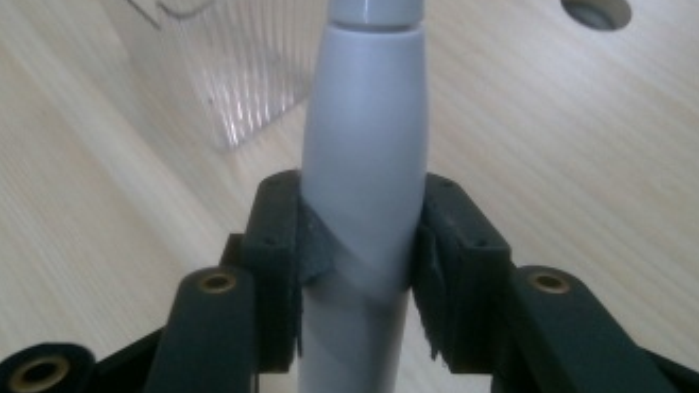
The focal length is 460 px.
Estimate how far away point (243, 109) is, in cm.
23.6
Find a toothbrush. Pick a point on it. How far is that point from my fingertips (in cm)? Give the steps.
Where the fingertips would meet: pixel (347, 211), depth ≈ 11.2 cm
Toothbrush: pixel (366, 117), depth ≈ 7.9 cm
Forward = object depth − fingertip depth = 7.9 − 11.2 = -3.3 cm
Right of the fingertips ≈ 0.1 cm
Down from the fingertips ≈ -1.8 cm
Distance = √(forward² + right² + down²) = √((-3.3)² + 0.1² + (-1.8)²) = 3.8 cm
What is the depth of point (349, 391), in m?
0.103
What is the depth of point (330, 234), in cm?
8.8
